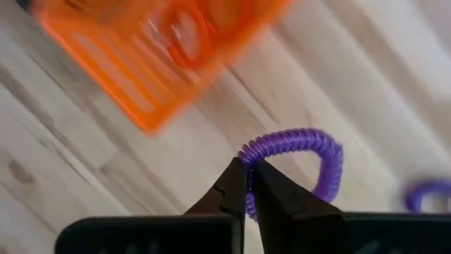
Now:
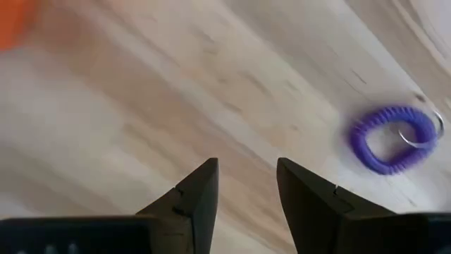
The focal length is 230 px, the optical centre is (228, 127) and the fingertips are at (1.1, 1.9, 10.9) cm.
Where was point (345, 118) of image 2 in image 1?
[404, 183]
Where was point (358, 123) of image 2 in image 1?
[414, 189]
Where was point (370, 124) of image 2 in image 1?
[425, 191]
